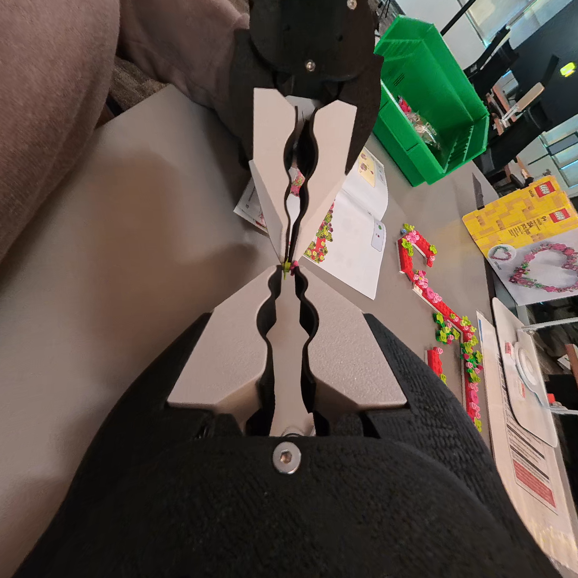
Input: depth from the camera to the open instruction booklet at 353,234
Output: around 10.6 in
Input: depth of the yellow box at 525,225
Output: around 17.9 in
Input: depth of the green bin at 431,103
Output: around 21.2 in
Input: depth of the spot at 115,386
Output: around 4.9 in
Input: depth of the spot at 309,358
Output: around 3.0 in
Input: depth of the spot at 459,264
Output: around 17.1 in
